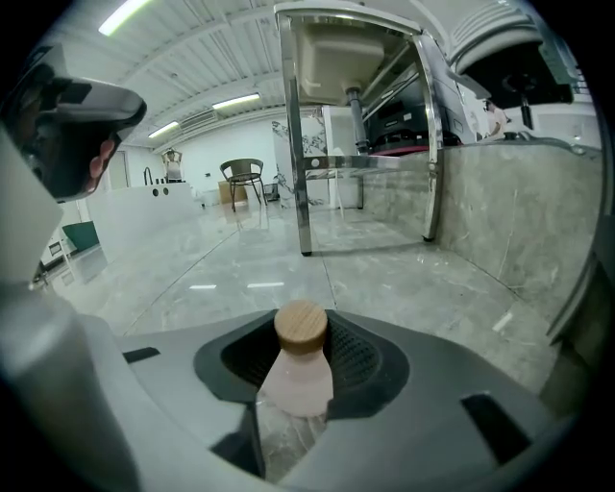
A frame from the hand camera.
the spot at pixel x=189, y=271 camera depth = 368 millimeters
range to the spot at pixel x=381, y=210 = 753 millimeters
closer to viewer the spot at pixel x=219, y=192 vs the spot at pixel x=395, y=160 = the spot at pixel x=395, y=160
the spot at pixel x=306, y=237 distance from viewpoint = 381 millimeters
the spot at pixel x=214, y=152 depth value = 3697 millimeters
